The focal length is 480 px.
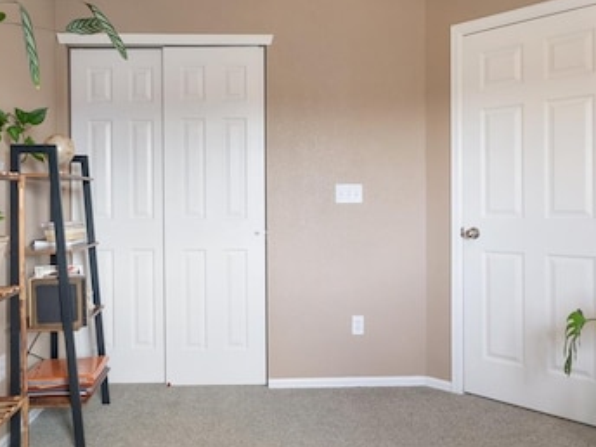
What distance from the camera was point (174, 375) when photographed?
2801 millimetres

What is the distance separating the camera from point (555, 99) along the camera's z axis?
2510mm

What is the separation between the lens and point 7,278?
208cm

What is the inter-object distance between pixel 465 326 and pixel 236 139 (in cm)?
168

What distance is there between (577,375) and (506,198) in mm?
914

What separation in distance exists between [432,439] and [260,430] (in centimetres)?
78

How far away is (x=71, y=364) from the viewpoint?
202cm

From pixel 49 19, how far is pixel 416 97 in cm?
215

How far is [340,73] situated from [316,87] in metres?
0.16

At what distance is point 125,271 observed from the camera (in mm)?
2756

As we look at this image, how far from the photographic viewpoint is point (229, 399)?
2.64 metres

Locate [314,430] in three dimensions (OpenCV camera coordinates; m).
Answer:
(0.07, 0.97, 2.32)

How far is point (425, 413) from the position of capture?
2.56 metres

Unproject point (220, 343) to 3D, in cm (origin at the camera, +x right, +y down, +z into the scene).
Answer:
(-47, 71, 284)

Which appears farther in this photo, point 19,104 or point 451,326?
point 451,326

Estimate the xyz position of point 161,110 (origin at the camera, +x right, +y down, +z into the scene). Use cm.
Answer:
(-80, -67, 274)

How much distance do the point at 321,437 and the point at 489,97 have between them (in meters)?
1.94

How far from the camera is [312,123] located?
2.85m

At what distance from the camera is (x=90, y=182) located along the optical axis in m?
2.61

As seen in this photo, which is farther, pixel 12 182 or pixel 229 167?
pixel 229 167
